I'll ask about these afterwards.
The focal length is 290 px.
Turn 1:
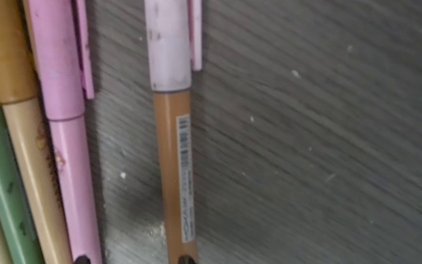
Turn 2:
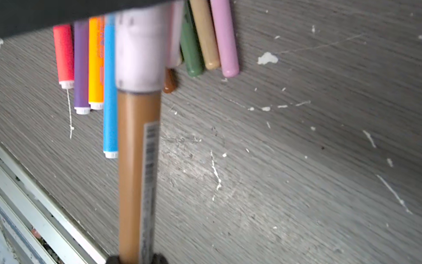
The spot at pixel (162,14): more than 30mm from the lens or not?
yes

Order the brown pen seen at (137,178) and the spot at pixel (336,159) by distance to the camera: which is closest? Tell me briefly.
The brown pen seen at (137,178) is nearer.

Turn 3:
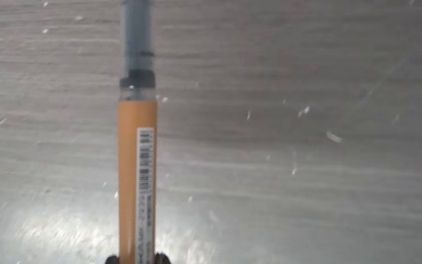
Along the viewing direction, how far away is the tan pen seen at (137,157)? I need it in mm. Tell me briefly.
The depth is 79mm.

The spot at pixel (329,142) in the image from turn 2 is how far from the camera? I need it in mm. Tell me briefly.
Approximately 182mm.

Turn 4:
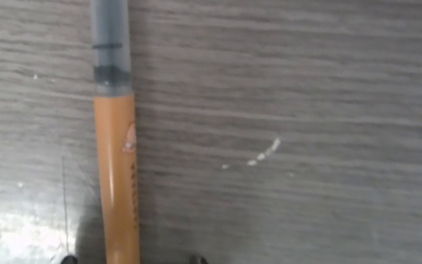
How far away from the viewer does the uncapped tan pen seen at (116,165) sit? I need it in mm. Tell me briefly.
Depth: 78mm.

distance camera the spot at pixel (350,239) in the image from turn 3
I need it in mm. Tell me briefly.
Around 169mm.

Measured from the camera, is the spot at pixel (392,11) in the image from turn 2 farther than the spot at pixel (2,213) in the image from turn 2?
no

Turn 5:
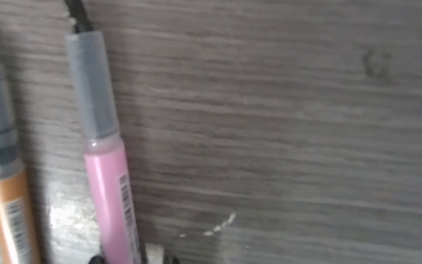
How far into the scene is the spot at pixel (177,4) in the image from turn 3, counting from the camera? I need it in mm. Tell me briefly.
About 145mm from the camera.

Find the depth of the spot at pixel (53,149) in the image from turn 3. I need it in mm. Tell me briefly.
Somewhere near 155mm.

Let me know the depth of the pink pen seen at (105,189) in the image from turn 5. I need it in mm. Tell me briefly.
Its depth is about 80mm.

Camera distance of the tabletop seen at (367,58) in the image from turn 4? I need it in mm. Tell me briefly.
97mm.

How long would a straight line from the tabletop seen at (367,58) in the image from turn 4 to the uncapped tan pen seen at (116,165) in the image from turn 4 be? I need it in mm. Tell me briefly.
About 78mm apart.

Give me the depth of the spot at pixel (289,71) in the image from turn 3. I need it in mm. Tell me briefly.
Roughly 154mm from the viewpoint.

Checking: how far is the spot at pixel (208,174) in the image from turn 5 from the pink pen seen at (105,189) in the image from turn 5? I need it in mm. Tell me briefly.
roughly 32mm

